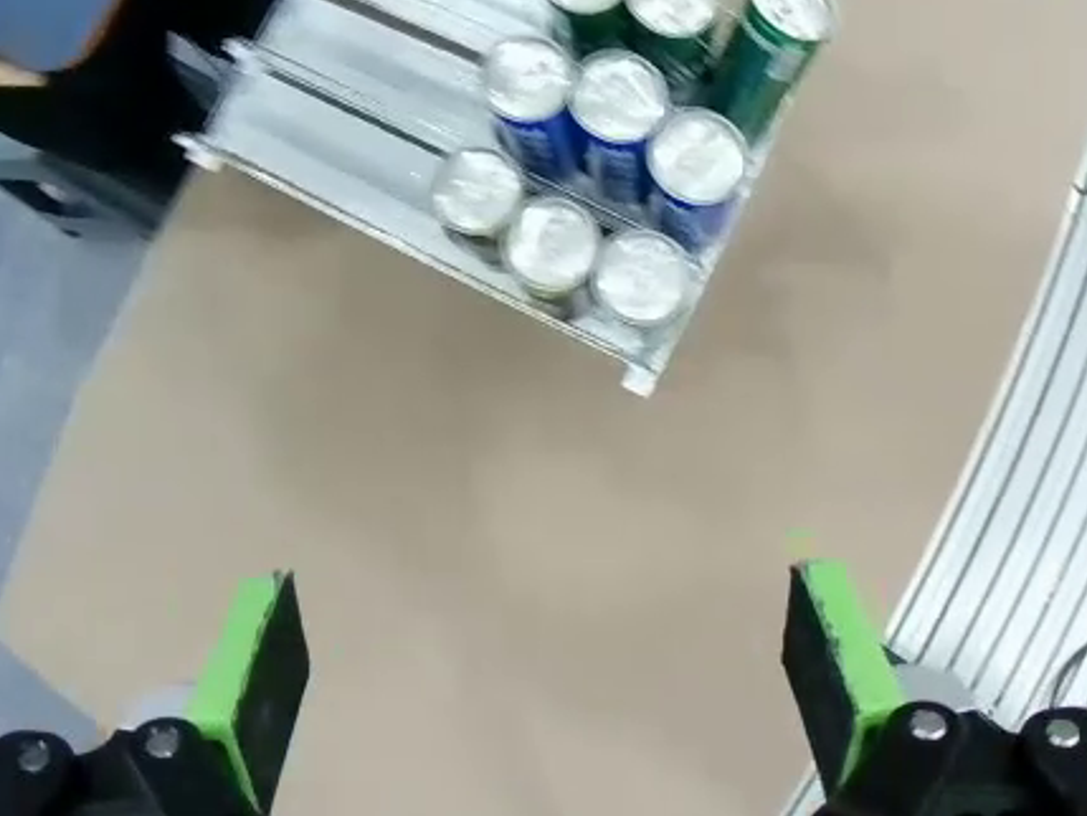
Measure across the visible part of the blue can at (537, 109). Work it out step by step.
True size ≈ 4.2 cm
Edge pixels: (489, 108), (565, 110)
Size in pixels = √((565 - 489)² + (110 - 108)²) = 76 px
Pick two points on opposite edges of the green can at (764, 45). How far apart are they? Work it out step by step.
True size ≈ 4.6 cm
Edge pixels: (736, 25), (802, 72)
Size in pixels = √((802 - 736)² + (72 - 25)²) = 81 px
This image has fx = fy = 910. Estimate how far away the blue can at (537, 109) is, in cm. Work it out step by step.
Distance from the camera = focal length · true size / size in pixels = 910 · 4.2 / 76 = 50.3 cm
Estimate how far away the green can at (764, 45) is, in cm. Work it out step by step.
Distance from the camera = focal length · true size / size in pixels = 910 · 4.6 / 81 = 51.7 cm
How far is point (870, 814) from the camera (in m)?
0.082
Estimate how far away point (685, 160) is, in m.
0.474
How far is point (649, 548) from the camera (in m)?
0.588
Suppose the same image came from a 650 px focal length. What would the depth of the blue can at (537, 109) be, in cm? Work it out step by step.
Distance from the camera = focal length · true size / size in pixels = 650 · 4.2 / 76 = 35.9 cm
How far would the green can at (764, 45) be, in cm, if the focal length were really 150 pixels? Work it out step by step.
Distance from the camera = focal length · true size / size in pixels = 150 · 4.6 / 81 = 8.5 cm
